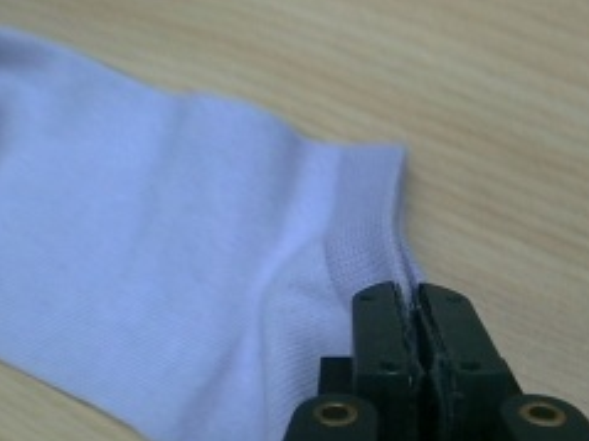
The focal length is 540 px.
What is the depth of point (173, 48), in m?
0.16
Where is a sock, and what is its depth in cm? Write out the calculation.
Pixel: (104, 225)
Edge pixels: (31, 372), (185, 97)
Span in the image = sqrt((185 - 31)**2 + (372 - 97)**2) = 315 px
Actual span ~ 8.2 cm
Distance = focal length * actual span / span in the image = 540 * 8.2 / 315 = 14.1 cm
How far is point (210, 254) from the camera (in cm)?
12.6
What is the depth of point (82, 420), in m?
0.12
